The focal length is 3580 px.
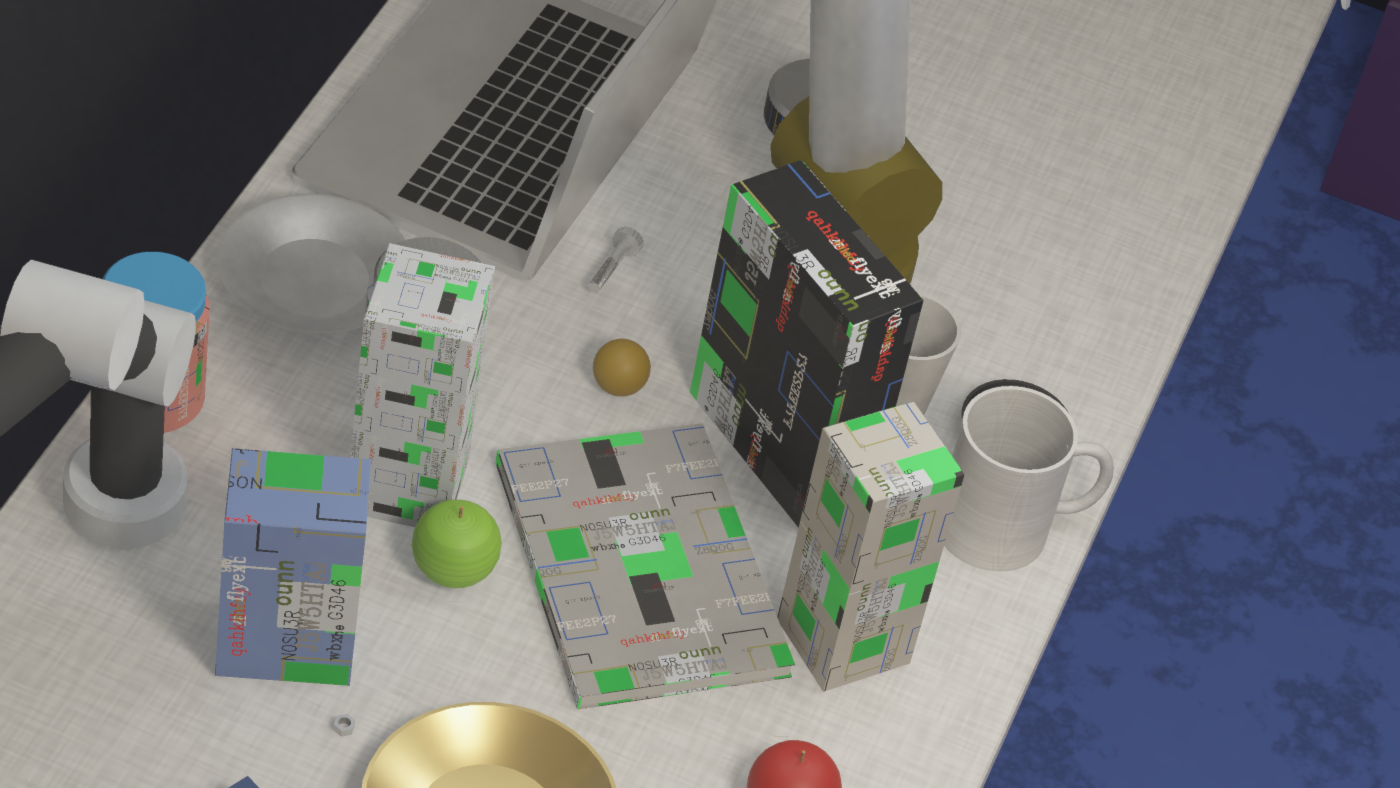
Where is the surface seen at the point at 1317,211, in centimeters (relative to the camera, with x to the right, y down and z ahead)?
(74.2, -21.9, 429.4)

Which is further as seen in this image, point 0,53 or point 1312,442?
point 1312,442

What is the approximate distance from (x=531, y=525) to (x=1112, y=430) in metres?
0.463

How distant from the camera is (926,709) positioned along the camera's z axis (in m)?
2.482

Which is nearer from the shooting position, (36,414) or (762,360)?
(762,360)

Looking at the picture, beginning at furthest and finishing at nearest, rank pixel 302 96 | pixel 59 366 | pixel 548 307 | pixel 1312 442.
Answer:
pixel 1312 442 > pixel 302 96 > pixel 548 307 > pixel 59 366

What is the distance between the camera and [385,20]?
9.477ft

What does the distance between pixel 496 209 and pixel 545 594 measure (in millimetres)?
381

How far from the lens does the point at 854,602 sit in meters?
2.412

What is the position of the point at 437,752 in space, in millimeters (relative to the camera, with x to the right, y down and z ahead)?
(-175, 239, 2386)

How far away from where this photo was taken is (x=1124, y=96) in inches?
116.14

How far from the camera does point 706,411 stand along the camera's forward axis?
103.98 inches

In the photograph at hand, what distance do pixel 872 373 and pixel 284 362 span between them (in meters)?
0.448

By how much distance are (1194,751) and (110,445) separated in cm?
160.4

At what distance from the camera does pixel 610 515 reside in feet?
8.344

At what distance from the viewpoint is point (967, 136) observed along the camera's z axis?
2.890m

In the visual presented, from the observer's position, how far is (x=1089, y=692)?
12.261ft

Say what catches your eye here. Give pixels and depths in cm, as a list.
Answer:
- box (420, 379): 241.9 cm
